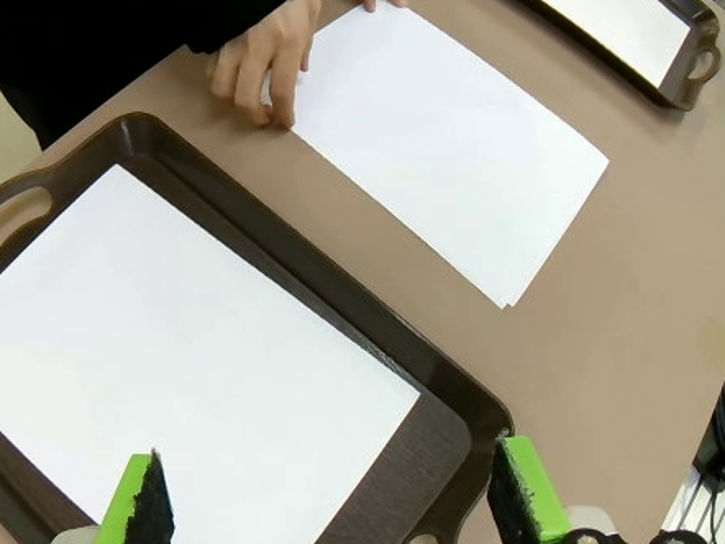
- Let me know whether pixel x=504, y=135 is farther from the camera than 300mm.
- yes
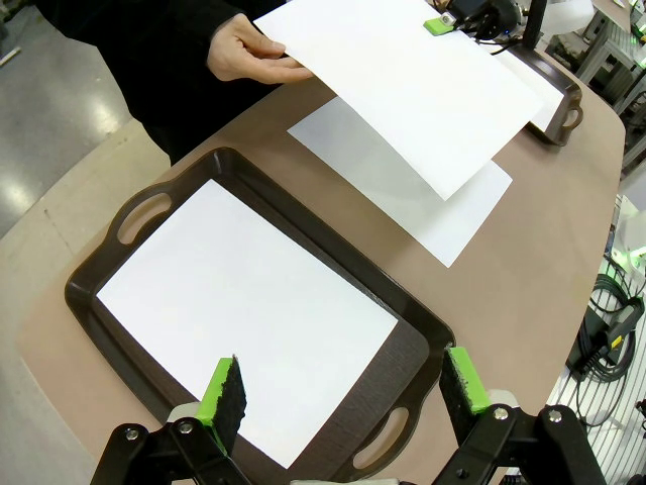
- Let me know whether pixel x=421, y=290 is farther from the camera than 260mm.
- yes
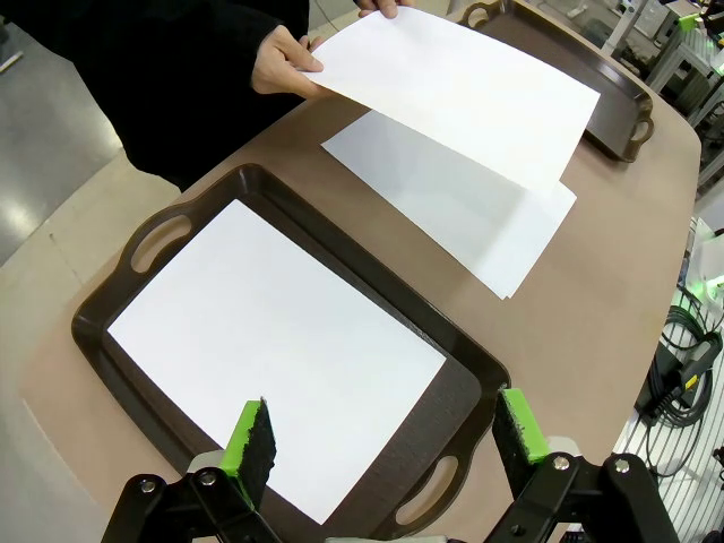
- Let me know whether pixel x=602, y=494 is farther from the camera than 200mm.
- no
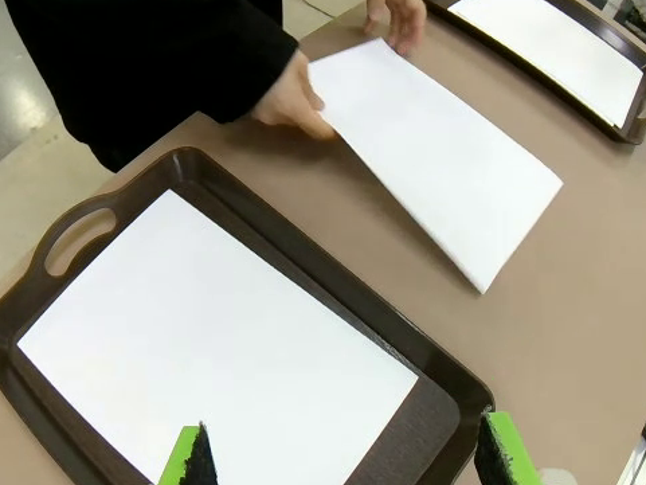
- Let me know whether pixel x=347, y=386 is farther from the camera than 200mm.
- yes
